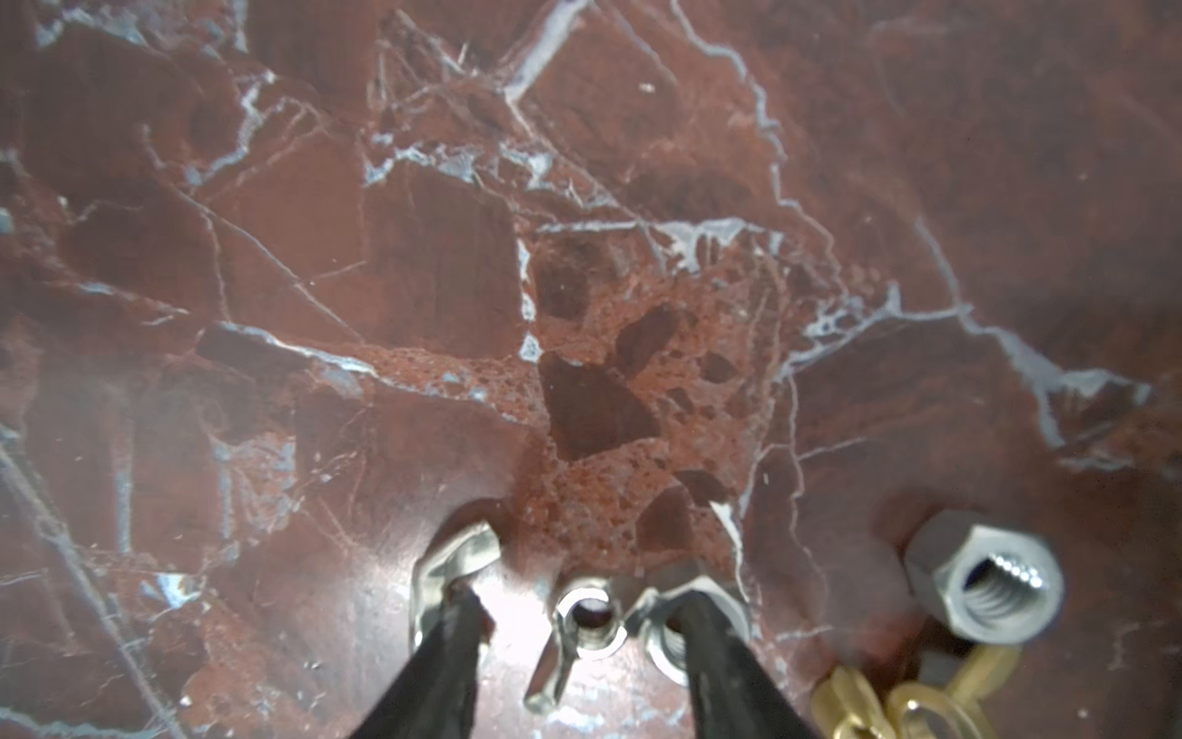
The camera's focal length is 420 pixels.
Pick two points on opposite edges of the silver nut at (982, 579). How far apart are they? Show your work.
Physical size ≈ 2.4 cm
Edge pixels: (961, 637), (1003, 527)
Size in pixels = √((1003 − 961)² + (637 − 527)²) = 118 px
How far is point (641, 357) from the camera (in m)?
0.102
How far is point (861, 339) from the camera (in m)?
0.098
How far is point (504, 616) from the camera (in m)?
0.112
